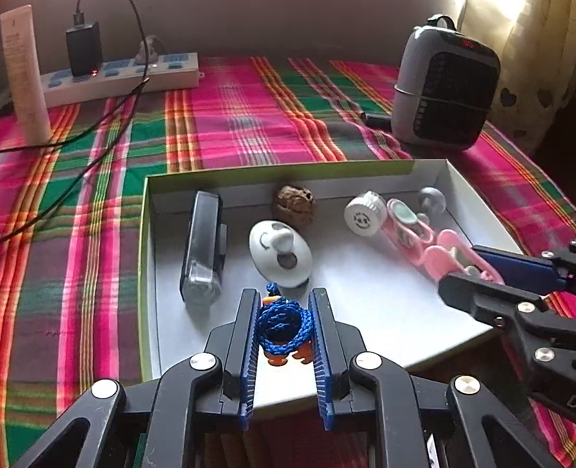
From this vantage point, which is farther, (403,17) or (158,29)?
(403,17)

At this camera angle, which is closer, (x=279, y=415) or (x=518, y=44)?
(x=279, y=415)

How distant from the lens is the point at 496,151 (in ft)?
1.226

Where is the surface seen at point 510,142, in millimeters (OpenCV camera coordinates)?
(350, -137, 406)

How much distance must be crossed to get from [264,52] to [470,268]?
0.499m

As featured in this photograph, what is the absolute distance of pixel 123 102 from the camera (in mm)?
303

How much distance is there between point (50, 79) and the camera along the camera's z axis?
31.1cm

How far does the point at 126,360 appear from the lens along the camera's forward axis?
14.6 cm

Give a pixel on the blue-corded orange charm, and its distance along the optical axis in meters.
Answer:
[282, 328], 0.110 meters

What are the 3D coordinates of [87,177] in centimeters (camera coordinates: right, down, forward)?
(-16.8, -4.5, 23.0)

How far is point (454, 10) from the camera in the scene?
53.7cm

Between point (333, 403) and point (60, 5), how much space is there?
23.31 inches

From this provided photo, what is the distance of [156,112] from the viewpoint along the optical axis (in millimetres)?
308

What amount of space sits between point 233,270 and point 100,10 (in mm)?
481

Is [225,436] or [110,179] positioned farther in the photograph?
[110,179]

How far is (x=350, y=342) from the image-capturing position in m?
0.090

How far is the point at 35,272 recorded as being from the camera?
167 millimetres

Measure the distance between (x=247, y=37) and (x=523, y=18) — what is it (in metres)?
0.628
